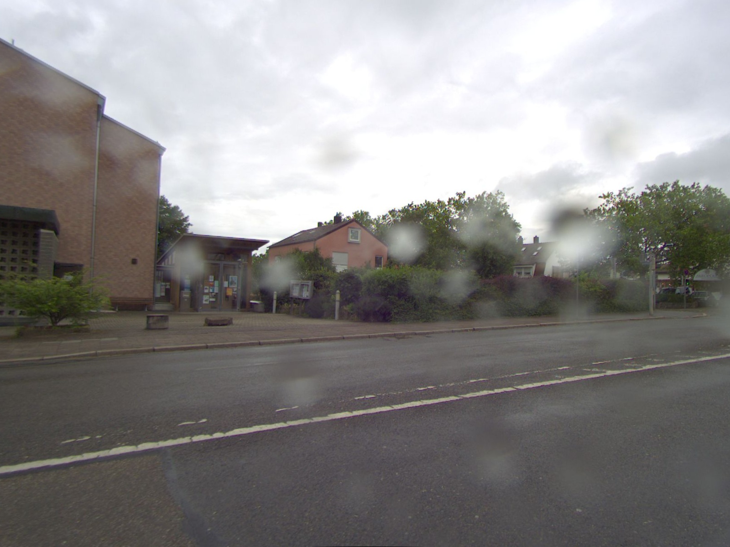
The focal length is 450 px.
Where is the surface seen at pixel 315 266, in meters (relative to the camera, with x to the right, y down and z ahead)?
(-2.46, -0.32, 22.56)

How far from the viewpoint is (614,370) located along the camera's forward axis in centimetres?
709

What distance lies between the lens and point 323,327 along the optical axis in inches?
554

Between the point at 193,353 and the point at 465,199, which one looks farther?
the point at 465,199

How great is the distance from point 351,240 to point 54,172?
31949mm

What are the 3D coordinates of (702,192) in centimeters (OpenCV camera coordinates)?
(3329, -769, 4396)

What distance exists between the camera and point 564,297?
2277cm

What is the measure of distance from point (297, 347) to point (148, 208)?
18.2 metres

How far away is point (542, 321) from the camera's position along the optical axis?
17557mm

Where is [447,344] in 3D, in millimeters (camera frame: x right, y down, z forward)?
(1889, 1557, 10243)

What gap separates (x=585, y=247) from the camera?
148ft

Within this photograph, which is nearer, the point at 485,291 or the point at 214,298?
the point at 485,291

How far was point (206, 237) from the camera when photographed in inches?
951

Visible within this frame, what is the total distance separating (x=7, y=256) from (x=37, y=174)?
202 inches

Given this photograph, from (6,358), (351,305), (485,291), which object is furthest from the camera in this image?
(485,291)

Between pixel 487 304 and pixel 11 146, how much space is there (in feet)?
70.2

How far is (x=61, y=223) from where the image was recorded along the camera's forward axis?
20159 mm

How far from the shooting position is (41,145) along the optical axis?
1975 centimetres

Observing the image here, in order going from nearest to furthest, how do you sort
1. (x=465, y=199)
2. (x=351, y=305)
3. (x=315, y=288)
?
1. (x=351, y=305)
2. (x=315, y=288)
3. (x=465, y=199)

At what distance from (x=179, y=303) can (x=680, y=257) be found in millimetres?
44858

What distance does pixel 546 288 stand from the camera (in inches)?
863

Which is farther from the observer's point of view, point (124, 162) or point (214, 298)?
point (214, 298)

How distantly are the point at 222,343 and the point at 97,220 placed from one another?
16.2m
